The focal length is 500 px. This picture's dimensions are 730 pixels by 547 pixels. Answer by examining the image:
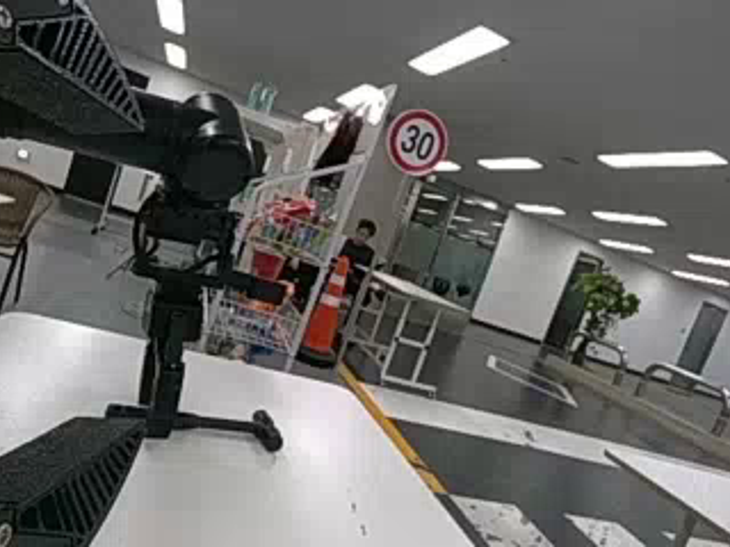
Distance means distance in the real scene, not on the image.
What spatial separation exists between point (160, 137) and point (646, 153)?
535.4 cm

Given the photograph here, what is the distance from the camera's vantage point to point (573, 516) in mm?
2599

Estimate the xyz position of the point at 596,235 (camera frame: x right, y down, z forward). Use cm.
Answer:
(315.8, -51.9, 704.6)

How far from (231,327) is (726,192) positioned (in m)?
5.58

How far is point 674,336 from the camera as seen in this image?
7.29 metres

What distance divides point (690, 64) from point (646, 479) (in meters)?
3.13

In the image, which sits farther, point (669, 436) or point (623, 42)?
point (669, 436)

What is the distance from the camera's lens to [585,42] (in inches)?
132.46

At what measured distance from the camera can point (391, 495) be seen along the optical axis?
601 mm

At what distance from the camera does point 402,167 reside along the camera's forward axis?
3.39m

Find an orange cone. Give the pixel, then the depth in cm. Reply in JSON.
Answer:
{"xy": [327, 313], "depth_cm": 361.0}

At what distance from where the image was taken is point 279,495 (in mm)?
513

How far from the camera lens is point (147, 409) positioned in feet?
1.78

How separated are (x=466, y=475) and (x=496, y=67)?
3.20 meters

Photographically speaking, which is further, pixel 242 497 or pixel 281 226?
pixel 281 226

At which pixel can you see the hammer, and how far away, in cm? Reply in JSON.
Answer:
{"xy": [265, 431], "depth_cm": 60.6}

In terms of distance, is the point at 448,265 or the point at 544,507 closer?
the point at 544,507

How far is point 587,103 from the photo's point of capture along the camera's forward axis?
429.3 centimetres

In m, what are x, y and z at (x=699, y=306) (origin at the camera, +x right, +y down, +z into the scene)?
(4.711, 0.469, 7.360)
